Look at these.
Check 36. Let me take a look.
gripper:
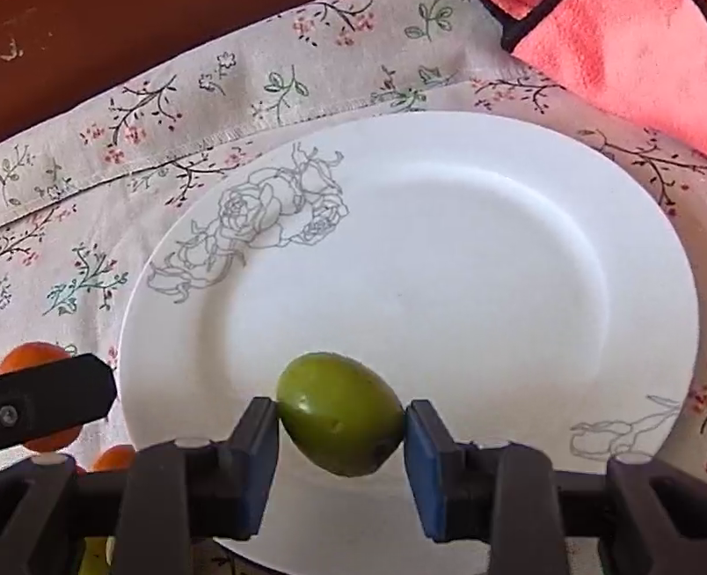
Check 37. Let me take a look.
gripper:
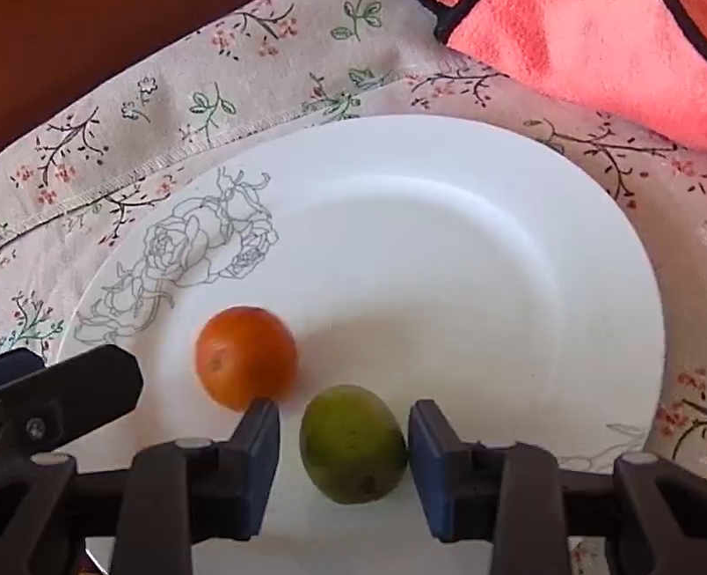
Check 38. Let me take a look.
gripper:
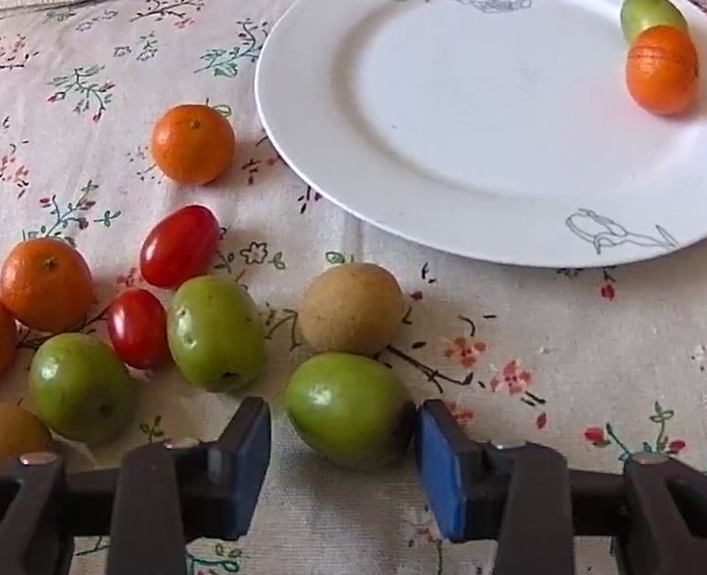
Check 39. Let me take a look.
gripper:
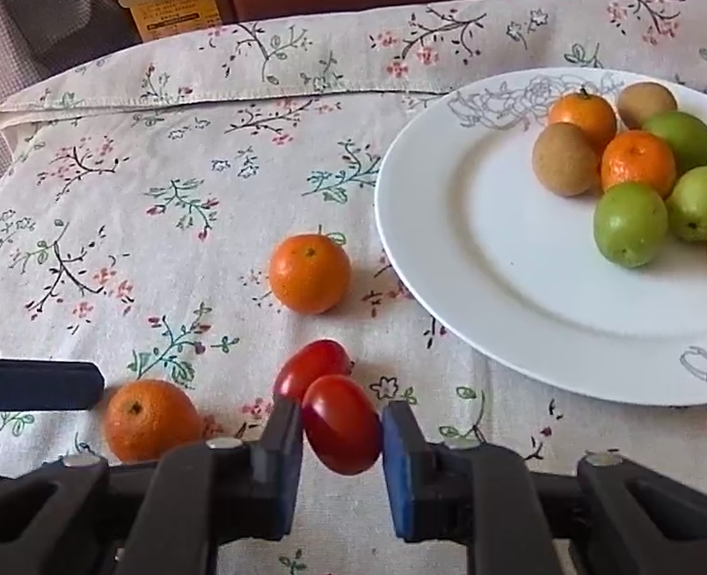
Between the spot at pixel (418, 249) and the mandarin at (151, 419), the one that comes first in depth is the mandarin at (151, 419).
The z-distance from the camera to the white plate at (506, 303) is 23cm.
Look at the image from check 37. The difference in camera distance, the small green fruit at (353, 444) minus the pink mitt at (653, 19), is -7cm.
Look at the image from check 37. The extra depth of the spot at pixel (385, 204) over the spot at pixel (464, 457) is 14cm.
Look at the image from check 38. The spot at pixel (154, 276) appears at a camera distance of 20cm.
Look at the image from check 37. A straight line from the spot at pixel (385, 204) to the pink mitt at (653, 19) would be 13cm long.
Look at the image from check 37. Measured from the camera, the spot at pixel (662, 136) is 23cm away.
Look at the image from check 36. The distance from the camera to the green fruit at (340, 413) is 14cm.
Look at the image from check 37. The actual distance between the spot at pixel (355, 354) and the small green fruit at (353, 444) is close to 7cm.
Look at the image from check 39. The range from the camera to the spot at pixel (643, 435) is 19cm.
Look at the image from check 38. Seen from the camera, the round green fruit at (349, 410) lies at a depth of 14cm.
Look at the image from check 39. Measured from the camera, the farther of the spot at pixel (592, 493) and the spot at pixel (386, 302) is the spot at pixel (386, 302).
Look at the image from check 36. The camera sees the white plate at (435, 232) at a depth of 25cm.
